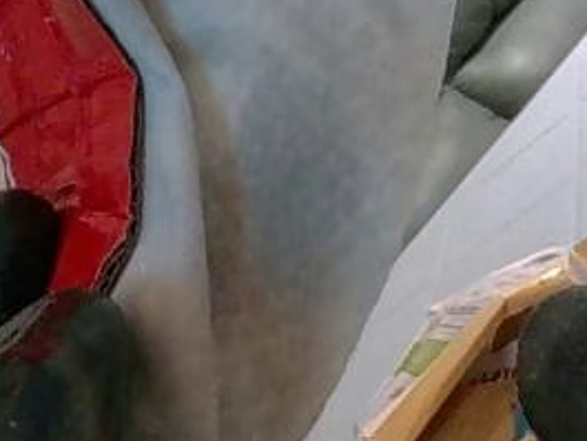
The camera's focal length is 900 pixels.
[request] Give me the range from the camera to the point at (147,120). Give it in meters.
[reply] It's roughly 0.115 m from the lens.
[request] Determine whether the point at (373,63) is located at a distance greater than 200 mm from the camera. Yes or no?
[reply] no
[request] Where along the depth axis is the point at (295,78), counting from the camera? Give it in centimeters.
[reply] The depth is 12.3 cm.
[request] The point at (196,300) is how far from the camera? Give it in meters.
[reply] Close to 0.107 m.
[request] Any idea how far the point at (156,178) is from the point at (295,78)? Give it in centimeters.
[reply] It comes to 2.5 cm.
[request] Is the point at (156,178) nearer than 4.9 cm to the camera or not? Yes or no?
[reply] no
